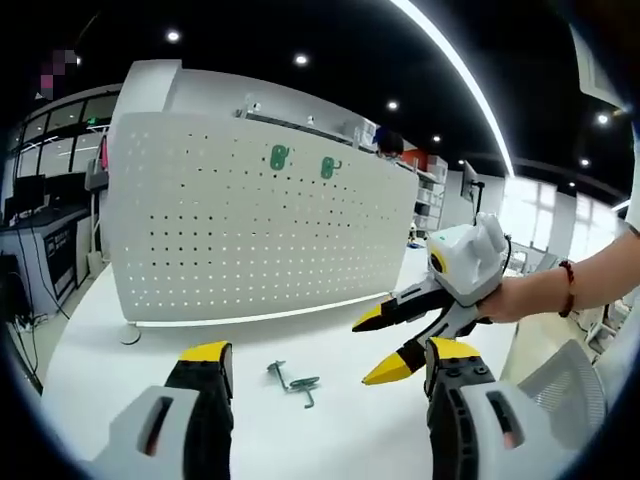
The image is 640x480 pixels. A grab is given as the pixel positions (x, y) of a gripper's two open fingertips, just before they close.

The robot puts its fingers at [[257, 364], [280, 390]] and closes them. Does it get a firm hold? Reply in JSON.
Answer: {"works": false, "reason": "slips"}

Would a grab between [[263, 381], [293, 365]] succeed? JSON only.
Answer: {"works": true}

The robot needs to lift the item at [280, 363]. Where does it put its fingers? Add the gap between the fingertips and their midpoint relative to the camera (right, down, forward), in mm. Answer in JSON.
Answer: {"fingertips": [[268, 379], [288, 367]], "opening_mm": 40, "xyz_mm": [-68, 189, 264]}

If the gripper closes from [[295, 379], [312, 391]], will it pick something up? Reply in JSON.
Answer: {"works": true}

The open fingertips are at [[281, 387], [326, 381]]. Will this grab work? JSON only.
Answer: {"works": true}

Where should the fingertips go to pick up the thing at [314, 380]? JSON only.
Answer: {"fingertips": [[277, 388], [330, 380]]}

